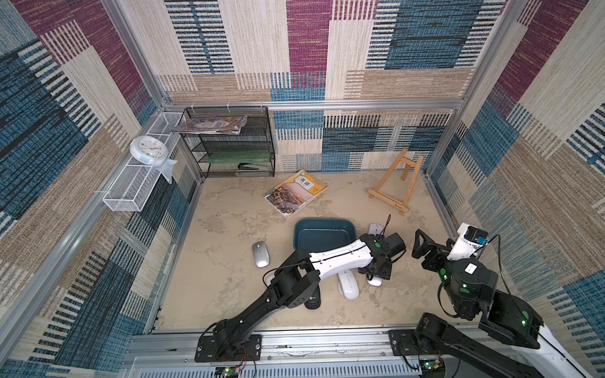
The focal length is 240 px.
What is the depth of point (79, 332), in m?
0.60
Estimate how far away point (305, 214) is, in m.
1.07
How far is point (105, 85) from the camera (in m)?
0.69
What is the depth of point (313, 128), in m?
1.07
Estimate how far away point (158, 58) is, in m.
0.82
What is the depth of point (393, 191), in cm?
115.4
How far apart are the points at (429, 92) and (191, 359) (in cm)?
125.1
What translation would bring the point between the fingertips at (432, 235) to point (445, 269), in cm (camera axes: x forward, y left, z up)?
-10.6, 2.5, -5.9
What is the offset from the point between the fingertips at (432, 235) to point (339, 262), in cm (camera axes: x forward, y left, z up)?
-4.5, 25.7, -6.0
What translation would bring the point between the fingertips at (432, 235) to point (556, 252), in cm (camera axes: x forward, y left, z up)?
-1.0, -32.5, -4.4
